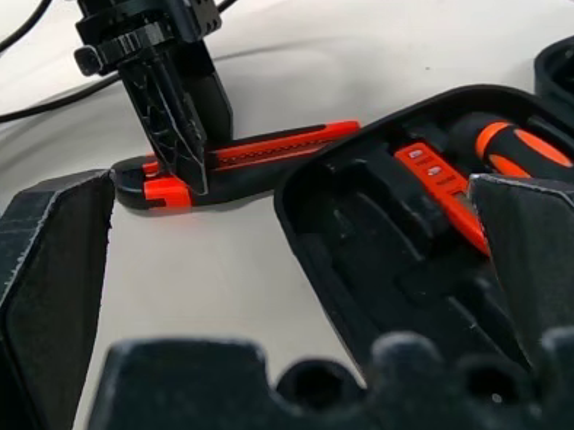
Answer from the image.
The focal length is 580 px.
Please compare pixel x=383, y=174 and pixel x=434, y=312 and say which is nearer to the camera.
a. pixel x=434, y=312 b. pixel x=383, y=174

a.

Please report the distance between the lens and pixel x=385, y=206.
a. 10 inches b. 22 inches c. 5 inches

a.

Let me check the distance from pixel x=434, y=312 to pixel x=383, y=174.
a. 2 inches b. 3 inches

b.

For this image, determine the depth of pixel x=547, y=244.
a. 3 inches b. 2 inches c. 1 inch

a.

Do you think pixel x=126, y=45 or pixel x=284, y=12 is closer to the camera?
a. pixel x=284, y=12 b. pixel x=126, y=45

b.

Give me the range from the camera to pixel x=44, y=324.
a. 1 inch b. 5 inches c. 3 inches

c.

